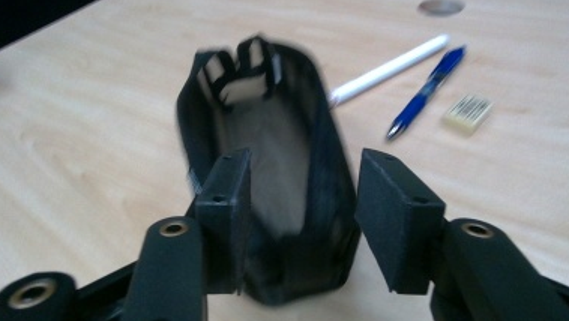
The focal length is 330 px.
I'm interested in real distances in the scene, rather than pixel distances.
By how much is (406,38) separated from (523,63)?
0.363 feet

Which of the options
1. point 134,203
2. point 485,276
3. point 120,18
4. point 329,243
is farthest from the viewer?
point 120,18

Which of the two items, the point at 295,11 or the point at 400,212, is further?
the point at 295,11

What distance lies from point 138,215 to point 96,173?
0.229 ft

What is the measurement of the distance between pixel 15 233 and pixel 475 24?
473 millimetres

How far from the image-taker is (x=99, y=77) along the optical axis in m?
0.384

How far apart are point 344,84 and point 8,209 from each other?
1.014ft

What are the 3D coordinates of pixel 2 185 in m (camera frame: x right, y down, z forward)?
(-0.248, 0.022, 0.275)

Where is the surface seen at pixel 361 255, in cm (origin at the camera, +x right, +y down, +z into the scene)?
(4.6, 5.7, 19.7)

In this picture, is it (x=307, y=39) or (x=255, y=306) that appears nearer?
(x=255, y=306)

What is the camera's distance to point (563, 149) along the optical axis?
23.3cm

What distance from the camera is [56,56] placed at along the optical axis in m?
0.441

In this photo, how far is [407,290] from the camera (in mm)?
78

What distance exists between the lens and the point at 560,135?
0.241 m

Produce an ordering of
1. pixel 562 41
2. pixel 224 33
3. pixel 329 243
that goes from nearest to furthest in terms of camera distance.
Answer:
1. pixel 329 243
2. pixel 562 41
3. pixel 224 33

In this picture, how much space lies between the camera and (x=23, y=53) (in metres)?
0.462

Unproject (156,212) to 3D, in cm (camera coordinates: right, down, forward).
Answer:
(-9.4, 3.8, 23.6)

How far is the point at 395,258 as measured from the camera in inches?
3.07

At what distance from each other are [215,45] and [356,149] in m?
0.242

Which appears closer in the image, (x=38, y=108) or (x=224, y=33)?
(x=38, y=108)

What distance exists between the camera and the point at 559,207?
0.671 feet

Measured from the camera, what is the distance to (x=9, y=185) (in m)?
0.274
